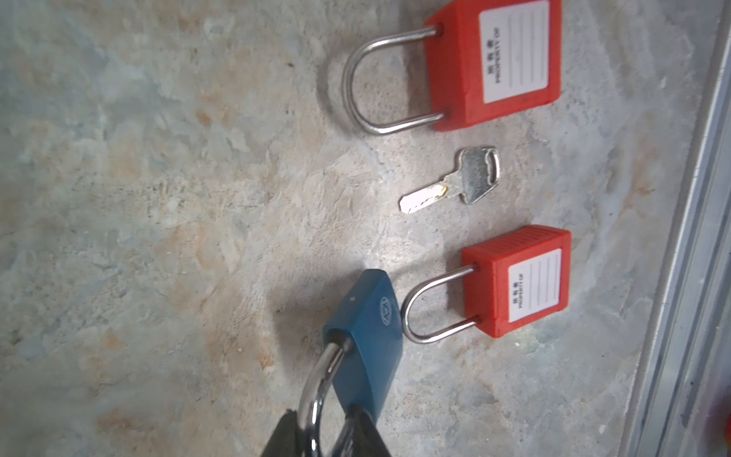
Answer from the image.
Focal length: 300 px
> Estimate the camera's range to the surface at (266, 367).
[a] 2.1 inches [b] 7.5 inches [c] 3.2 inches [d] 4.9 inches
d
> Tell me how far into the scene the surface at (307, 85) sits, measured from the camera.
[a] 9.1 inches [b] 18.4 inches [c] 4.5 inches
c
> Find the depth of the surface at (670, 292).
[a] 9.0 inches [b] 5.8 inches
a
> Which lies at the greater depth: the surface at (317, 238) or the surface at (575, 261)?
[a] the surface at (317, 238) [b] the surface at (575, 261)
b
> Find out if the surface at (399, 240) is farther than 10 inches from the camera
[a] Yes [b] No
b
